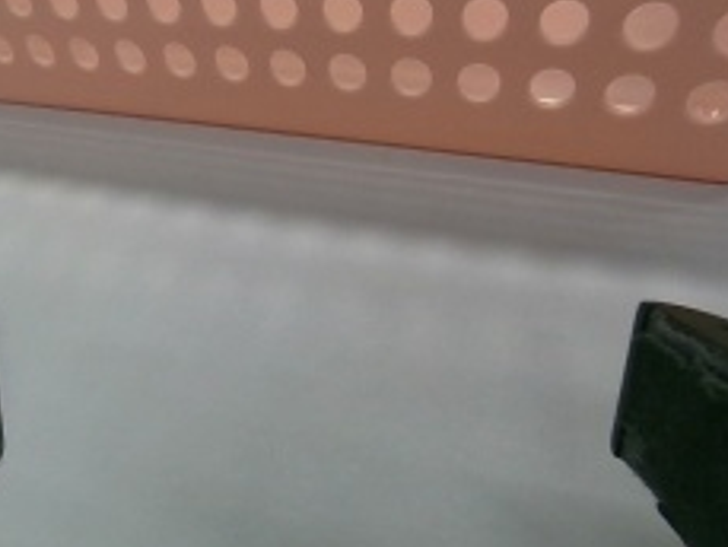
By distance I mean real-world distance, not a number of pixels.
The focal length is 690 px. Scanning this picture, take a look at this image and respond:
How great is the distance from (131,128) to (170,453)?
107mm

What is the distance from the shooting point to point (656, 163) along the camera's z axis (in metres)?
0.164

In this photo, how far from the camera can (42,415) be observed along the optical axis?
5.20 inches

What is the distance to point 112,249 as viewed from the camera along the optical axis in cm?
16.2

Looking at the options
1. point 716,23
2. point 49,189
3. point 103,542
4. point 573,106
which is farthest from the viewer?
point 49,189

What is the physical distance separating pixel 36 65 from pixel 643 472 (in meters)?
0.182

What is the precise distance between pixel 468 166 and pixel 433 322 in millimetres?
49

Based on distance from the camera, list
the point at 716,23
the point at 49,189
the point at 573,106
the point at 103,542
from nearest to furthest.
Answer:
the point at 103,542, the point at 716,23, the point at 573,106, the point at 49,189

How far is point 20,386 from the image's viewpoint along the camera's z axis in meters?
0.137

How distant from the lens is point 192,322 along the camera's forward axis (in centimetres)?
14.6

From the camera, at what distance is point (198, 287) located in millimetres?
153

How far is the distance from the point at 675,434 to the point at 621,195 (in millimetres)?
91

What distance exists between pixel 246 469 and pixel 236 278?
0.155 feet

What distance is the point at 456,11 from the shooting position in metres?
0.146

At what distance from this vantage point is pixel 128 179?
18.0 centimetres

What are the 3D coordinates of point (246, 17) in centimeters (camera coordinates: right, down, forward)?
(-2.8, -5.9, 15.9)

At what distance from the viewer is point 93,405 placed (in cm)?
13.3

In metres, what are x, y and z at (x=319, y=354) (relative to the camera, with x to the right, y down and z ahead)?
(-0.009, 0.016, 0.140)

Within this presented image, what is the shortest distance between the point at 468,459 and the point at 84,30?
0.142m

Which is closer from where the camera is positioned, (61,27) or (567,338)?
(567,338)

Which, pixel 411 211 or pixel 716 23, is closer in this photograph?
pixel 716 23

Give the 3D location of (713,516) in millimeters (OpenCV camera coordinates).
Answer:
(37, 26, 80)

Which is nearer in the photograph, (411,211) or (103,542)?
(103,542)
